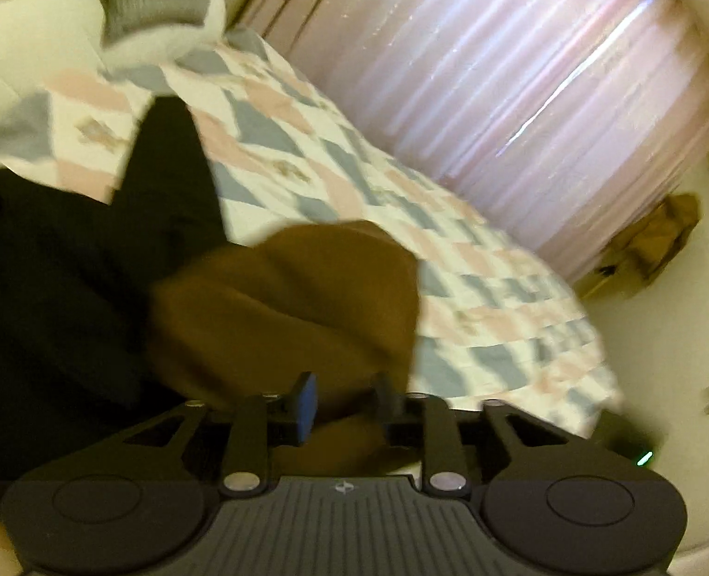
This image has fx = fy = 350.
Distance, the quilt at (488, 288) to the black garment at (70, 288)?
My estimate is 0.958m.
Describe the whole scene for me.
A dark gripper is reaching towards a bed with a patterned patchwork cover, where brown and black fabric is lying. Behind the bed hangs a pale pinkish curtain with a thin streak of light coming through, and something brown hangs near the wall on the right.
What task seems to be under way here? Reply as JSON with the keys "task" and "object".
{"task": "picking up or handling clothes or cloth on a bed", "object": "brown cloth"}
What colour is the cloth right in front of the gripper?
The cloth right in front of the gripper is brown.
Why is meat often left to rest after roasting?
So it keeps more of its juices when cut.
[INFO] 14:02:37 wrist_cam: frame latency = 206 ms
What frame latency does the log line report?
206 ms
